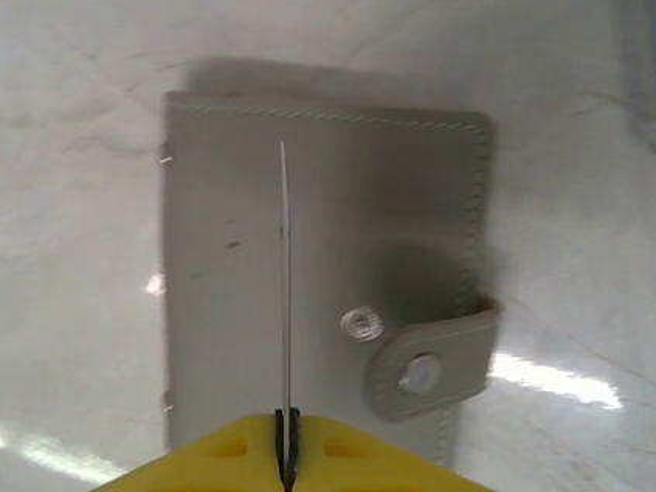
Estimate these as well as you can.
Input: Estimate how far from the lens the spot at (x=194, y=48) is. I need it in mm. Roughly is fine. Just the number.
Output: 156
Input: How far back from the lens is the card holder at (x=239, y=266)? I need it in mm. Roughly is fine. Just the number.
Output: 153
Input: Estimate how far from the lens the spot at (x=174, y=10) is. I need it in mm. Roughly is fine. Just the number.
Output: 155
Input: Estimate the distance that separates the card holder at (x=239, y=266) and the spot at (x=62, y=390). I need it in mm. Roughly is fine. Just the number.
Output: 94
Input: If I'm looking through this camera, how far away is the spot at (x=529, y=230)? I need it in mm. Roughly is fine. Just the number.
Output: 149
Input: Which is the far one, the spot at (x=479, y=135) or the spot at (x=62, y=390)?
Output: spot at (x=62, y=390)
